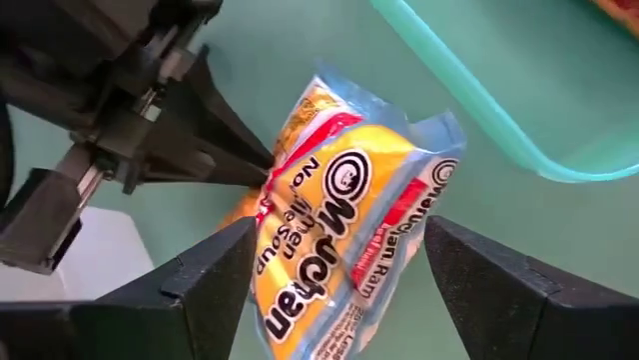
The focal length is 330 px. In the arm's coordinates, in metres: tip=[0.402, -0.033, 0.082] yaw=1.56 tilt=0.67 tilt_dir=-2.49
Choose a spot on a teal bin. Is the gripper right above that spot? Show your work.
Teal bin: pixel (533, 60)
Going straight down, the gripper lands at: (375, 233)
Gap right in the image ≈ 0.071 m
Gap up in the image ≈ 0.086 m
Image right, in the arm's axes = (cos(yaw), sin(yaw)) = (cos(1.56), sin(1.56)) = (0.011, 1.000)
Image up, in the arm's axes = (-sin(yaw), cos(yaw)) = (-1.000, 0.011)
Move = gap right × image right + gap up × image up = 0.071 × (0.011, 1.000) + 0.086 × (-1.000, 0.011) = (-0.085, 0.072) m
Goal = tip + move = (0.402, -0.033) + (-0.085, 0.072) = (0.317, 0.039) m
Distance to move = √((-0.085)² + 0.072²) = 0.111 m
Lined up (within 0.02 m)? 0.111 ≥ 0.02, so no
